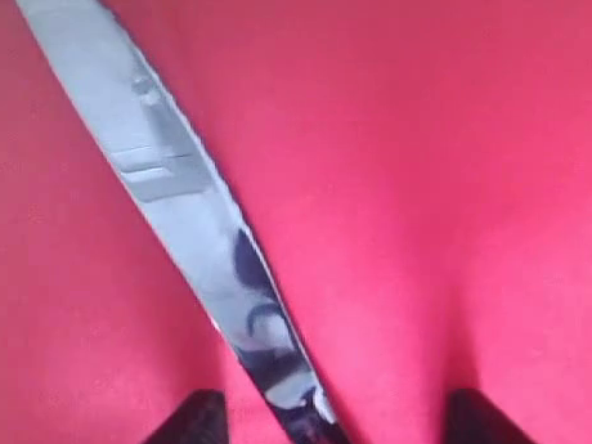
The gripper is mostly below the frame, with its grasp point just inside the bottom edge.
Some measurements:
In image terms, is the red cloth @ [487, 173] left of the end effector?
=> no
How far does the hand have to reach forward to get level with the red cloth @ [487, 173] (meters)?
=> 0.013
